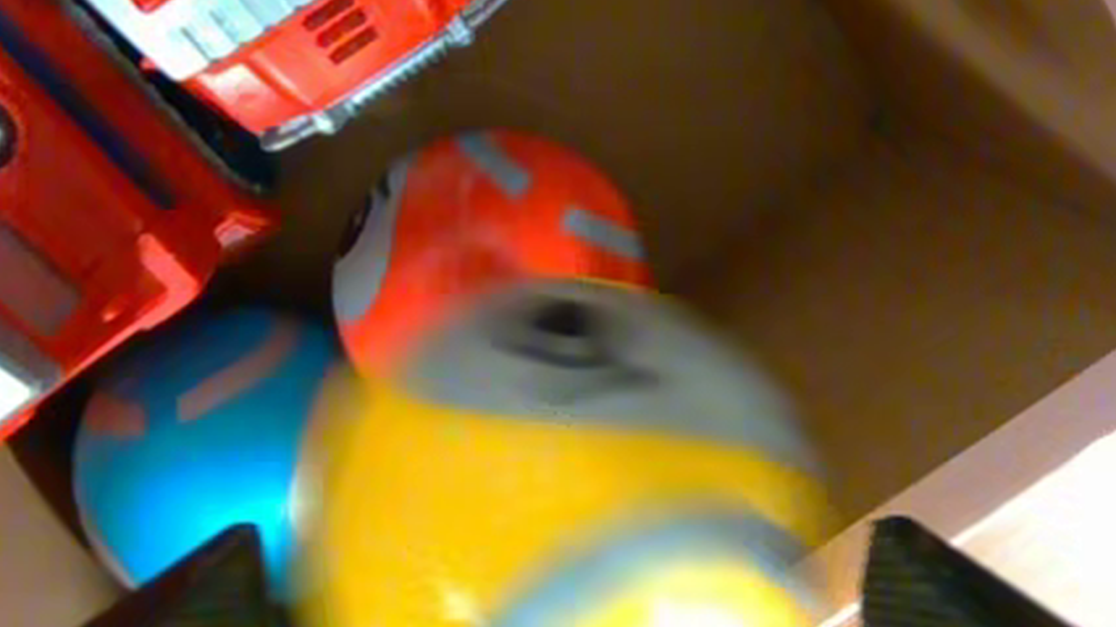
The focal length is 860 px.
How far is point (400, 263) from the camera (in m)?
0.136
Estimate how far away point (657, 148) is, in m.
0.187
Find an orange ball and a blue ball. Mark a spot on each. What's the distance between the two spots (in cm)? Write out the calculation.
Orange ball: at (497, 211), depth ≈ 13.7 cm
Blue ball: at (187, 449), depth ≈ 14.4 cm
Offset in the image plane ≈ 6.6 cm
Depth offset = 14.4 - 13.7 = 0.7 cm
Total distance = √(offset in the image plane² + depth offset²) = √(6.6² + 0.7²) = 6.6 cm
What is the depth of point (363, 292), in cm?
13.9
